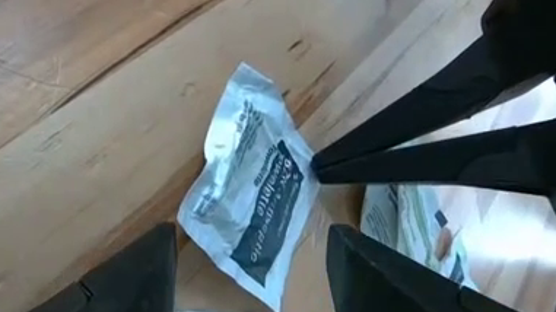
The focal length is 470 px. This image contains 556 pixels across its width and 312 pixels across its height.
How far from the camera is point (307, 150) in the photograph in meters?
0.145

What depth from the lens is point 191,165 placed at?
0.363ft

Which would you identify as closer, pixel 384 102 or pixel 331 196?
pixel 331 196

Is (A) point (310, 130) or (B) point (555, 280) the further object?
(B) point (555, 280)

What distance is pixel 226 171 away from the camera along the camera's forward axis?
0.119 meters

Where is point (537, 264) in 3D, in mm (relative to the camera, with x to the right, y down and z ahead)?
(186, 79, 372)

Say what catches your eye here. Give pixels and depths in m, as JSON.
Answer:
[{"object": "white square packet", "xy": [250, 201], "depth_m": 0.126}]

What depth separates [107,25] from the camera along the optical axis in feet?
0.298

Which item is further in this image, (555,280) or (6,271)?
(555,280)

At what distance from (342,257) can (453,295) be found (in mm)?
23

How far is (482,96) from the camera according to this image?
5.14 inches

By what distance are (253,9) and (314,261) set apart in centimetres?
7.9

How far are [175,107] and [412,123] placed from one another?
6.6 centimetres

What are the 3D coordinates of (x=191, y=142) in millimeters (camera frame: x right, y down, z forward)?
(-21, -3, 110)

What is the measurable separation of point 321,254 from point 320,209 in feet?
0.050

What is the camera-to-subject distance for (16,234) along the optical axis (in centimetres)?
7.9

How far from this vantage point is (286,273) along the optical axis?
5.55 inches

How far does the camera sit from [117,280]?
7.0 centimetres
